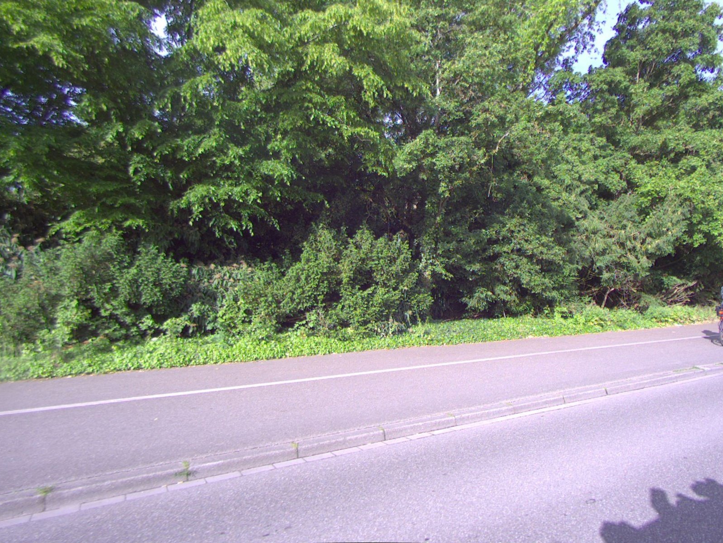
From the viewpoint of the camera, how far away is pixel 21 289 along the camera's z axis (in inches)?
320

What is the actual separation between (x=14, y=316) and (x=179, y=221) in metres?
3.59

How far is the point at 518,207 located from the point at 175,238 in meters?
9.90

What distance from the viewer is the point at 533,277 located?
13.4 m

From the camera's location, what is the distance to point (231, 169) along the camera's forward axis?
971cm

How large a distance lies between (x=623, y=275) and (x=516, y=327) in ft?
26.5

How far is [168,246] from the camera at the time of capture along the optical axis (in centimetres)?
975

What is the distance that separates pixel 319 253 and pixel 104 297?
4269 millimetres

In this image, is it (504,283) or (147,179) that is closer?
(147,179)

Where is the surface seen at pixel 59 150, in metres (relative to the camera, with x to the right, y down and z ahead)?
(-5.31, -2.04, 7.98)

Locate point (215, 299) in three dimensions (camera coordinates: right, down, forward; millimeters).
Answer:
(-3122, 584, 9592)

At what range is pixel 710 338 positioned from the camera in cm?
1160

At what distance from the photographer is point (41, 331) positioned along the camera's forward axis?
7.71 m

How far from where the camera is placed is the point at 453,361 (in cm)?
864

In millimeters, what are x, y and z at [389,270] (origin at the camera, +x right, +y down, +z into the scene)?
(674, -26, 10683)

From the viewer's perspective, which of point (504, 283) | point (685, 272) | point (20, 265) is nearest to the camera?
point (20, 265)

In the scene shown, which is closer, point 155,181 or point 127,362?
point 127,362

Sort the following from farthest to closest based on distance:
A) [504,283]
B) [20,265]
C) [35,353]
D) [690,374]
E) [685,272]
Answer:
[685,272], [504,283], [20,265], [690,374], [35,353]

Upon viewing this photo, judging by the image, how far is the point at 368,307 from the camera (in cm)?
1040

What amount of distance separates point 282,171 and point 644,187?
1444 centimetres

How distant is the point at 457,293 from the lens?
15.3 m

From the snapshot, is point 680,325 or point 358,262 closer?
point 358,262

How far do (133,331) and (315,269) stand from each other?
147 inches
